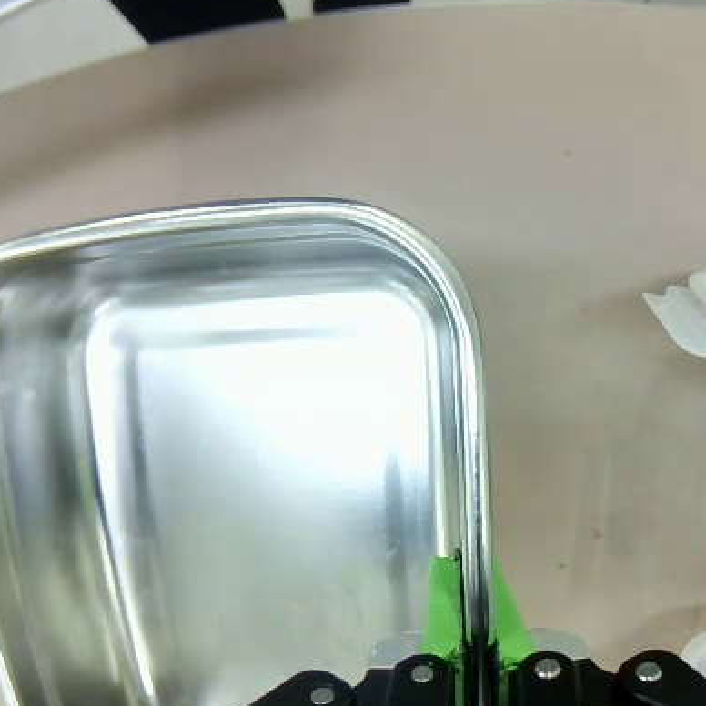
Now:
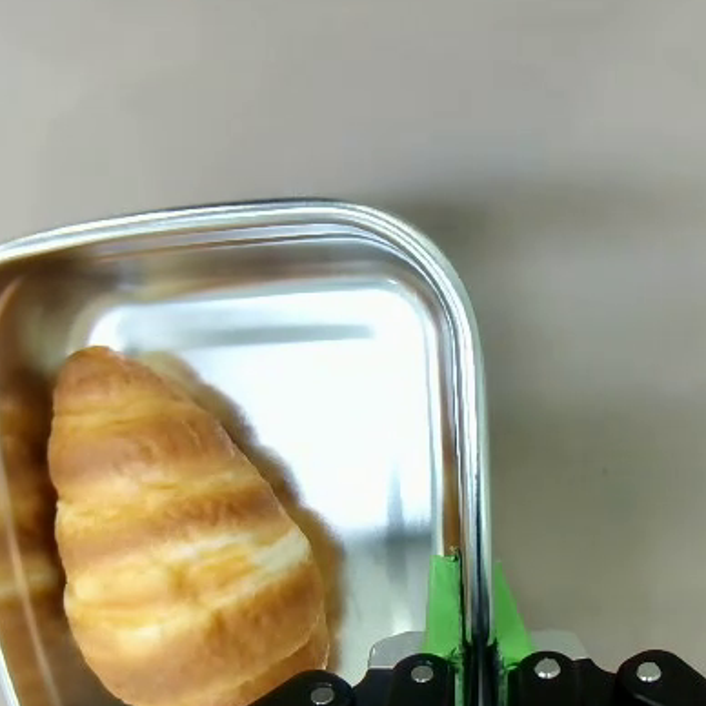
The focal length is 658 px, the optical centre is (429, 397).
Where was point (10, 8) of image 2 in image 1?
[148, 167]
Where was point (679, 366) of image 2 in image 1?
[517, 384]
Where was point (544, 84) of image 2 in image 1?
[447, 238]
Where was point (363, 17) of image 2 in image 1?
[355, 200]
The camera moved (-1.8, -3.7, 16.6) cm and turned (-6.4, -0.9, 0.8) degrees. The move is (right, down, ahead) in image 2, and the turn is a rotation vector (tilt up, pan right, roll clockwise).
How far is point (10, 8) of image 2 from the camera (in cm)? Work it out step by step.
Match in image 1: (148, 167)
Lens distortion: too large to triangulate
Depth by eye: about 16.2 cm
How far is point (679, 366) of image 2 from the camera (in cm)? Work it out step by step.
Match in image 1: (517, 384)
Lens distortion: too large to triangulate
Depth by eye: about 17.3 cm
